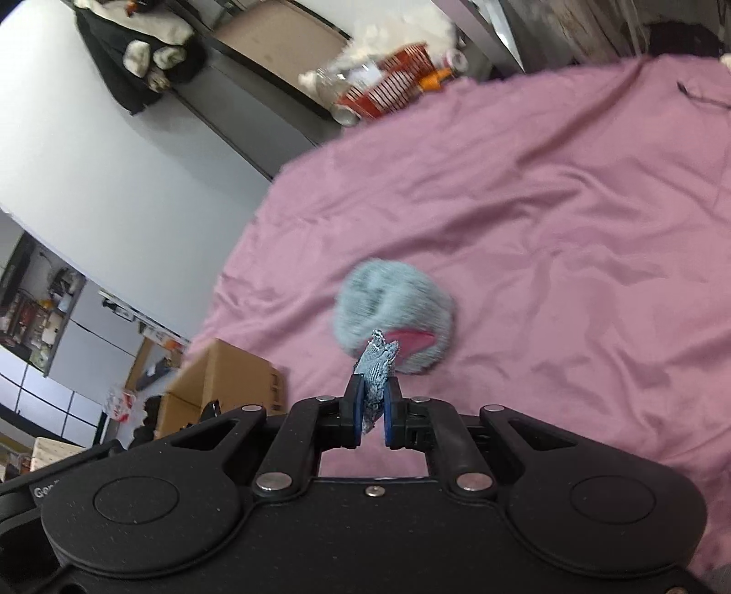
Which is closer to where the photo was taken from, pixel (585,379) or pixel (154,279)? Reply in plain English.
Pretty sure it's pixel (585,379).
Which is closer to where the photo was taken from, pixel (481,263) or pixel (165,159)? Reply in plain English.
Pretty sure it's pixel (481,263).
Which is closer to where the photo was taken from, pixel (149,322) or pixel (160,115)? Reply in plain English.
Pretty sure it's pixel (160,115).
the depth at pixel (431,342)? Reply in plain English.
Pixel (431,342) sits about 23.5 centimeters away.
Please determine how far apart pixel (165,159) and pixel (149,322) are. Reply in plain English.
Looks like 76.6 centimeters.
